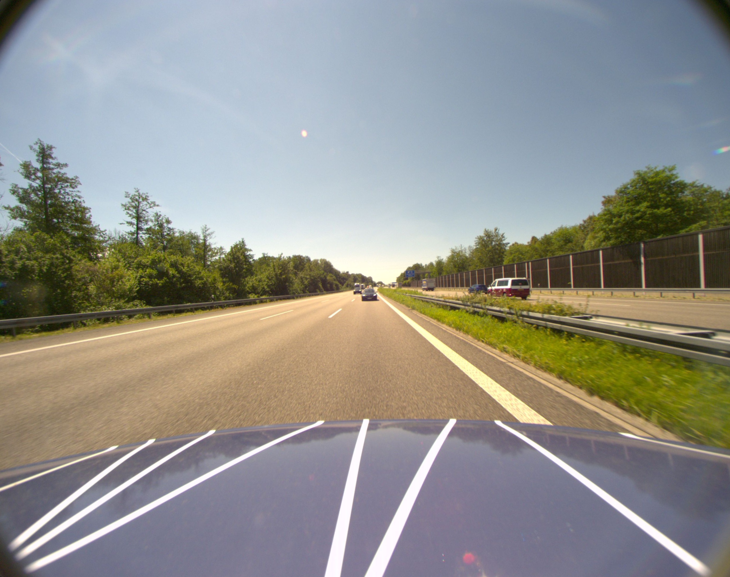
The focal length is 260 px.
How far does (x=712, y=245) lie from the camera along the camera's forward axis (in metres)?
18.2

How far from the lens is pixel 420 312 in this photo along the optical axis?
15.0 m

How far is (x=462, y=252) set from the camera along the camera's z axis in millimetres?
74572

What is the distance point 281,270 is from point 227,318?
29.2 meters

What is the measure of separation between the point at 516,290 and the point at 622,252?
515 inches

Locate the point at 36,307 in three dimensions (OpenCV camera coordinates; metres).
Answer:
(-16.37, 0.78, 12.70)

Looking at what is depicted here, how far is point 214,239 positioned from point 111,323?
51.0 m

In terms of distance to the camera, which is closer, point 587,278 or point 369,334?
point 369,334

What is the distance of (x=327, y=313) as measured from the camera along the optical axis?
17048 mm

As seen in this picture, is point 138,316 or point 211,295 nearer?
point 138,316

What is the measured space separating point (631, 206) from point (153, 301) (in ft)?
141

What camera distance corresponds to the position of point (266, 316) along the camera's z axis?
16564 millimetres

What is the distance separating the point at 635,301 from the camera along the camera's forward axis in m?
18.8

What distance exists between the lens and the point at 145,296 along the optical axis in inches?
791

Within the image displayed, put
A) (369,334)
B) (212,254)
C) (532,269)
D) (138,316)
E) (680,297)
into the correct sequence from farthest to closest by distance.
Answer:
(212,254)
(532,269)
(680,297)
(138,316)
(369,334)

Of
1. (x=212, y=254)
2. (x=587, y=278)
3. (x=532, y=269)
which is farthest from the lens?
(x=212, y=254)

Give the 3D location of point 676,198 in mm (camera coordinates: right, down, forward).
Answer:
(27761, -8300, 22940)

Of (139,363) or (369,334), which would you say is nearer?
(139,363)

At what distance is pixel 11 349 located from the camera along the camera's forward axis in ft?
27.4

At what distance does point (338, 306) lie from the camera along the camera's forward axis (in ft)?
78.1

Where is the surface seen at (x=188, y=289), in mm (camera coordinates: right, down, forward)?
(-16508, -188, 23789)

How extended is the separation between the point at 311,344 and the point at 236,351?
204 centimetres

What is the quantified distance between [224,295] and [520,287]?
29265mm
